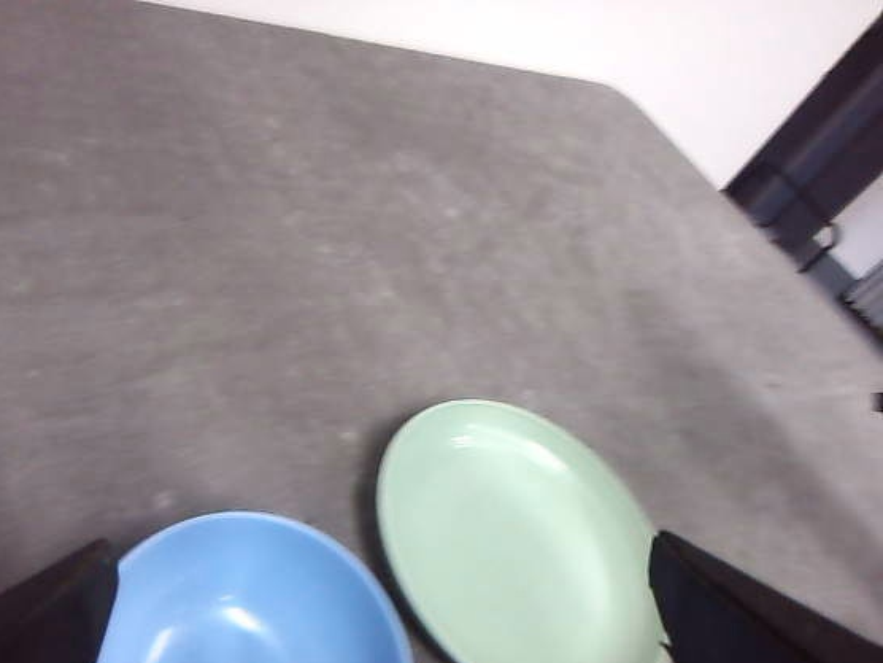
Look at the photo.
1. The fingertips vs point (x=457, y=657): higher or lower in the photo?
Higher.
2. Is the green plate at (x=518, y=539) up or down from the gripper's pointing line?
Down.
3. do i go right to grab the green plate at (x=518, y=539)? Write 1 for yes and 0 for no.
1
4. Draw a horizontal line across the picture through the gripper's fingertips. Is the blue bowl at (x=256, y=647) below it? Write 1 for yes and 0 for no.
1.
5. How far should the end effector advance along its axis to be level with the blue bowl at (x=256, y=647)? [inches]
6.7 inches.
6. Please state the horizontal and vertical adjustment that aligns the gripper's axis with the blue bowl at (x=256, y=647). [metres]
0.062 metres to the left, 0.165 metres down.
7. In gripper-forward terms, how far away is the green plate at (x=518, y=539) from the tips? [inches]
11.1 inches.
